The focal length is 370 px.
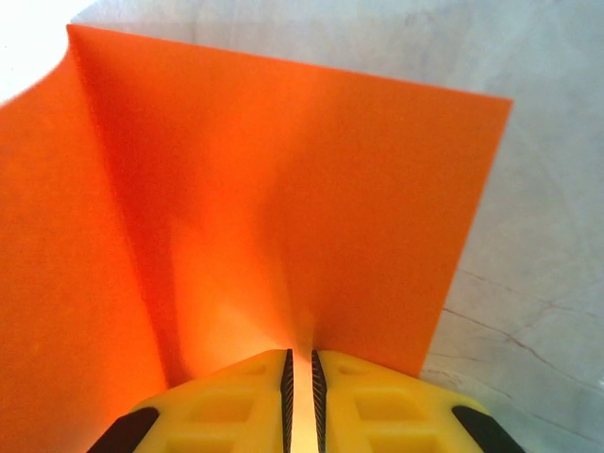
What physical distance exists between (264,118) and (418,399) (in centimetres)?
5.5

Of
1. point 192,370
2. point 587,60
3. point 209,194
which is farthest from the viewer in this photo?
point 192,370

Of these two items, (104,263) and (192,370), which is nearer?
(104,263)

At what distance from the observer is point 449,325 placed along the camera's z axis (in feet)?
0.20

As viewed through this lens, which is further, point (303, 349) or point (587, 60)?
point (303, 349)

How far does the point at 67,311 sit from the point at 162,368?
45mm

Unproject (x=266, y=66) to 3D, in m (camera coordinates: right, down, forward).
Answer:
(-0.005, -0.025, 0.057)

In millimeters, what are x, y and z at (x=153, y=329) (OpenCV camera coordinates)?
(-44, 31, 113)

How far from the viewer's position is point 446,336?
0.211 feet

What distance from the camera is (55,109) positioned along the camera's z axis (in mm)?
77

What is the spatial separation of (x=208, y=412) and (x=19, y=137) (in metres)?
0.07

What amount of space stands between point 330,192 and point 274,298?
0.03 meters

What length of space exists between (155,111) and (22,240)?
0.04m

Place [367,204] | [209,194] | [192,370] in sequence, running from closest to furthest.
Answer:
[367,204] < [209,194] < [192,370]

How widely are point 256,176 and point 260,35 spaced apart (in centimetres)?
2.3

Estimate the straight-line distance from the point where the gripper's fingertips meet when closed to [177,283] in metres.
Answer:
0.04

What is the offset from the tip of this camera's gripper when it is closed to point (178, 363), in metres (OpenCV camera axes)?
(-0.040, 0.009, 0.027)

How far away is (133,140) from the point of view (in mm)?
83

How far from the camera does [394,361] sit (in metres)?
0.07

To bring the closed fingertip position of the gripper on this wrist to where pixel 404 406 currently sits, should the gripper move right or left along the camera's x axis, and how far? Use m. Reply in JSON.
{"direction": "right", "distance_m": 0.018}

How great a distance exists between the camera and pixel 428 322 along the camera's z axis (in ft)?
0.21

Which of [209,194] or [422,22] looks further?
[209,194]

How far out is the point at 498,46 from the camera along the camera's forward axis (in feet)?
0.13

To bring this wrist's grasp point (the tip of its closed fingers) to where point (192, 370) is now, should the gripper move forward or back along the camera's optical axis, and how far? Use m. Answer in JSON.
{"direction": "forward", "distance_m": 0.027}

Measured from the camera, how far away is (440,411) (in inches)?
2.36

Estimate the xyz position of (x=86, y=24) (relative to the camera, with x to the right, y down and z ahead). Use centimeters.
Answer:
(-4.5, -4.4, 7.9)

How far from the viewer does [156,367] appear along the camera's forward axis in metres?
0.12
